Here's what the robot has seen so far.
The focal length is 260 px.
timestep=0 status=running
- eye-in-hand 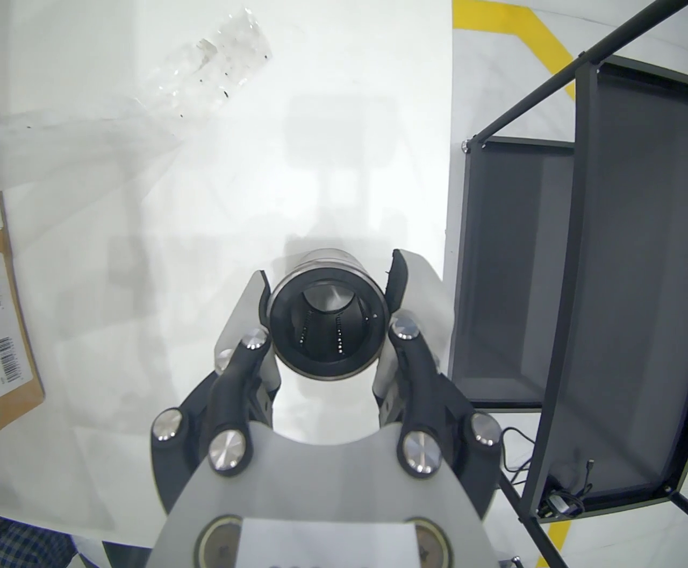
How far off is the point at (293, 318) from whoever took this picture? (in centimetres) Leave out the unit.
10.9

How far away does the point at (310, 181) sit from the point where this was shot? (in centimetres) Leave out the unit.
16.4

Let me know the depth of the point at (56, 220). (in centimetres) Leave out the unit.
16.7

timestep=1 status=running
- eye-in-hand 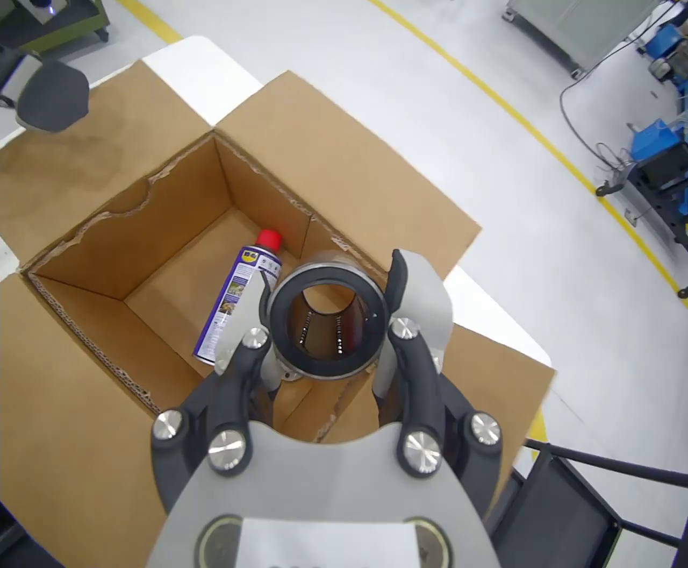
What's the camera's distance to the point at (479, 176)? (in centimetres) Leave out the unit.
152.7

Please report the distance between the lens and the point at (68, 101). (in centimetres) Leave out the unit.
18.4

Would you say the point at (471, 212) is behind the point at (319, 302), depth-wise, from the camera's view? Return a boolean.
true

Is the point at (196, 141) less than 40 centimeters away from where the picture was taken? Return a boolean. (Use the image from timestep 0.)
true

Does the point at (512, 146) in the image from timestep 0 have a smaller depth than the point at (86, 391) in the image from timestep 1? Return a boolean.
false

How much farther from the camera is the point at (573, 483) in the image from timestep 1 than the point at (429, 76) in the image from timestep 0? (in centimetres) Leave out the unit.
47.9

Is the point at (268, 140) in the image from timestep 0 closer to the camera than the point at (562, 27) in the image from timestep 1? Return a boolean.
true

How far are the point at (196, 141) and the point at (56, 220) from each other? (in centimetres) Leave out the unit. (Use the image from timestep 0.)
11.6

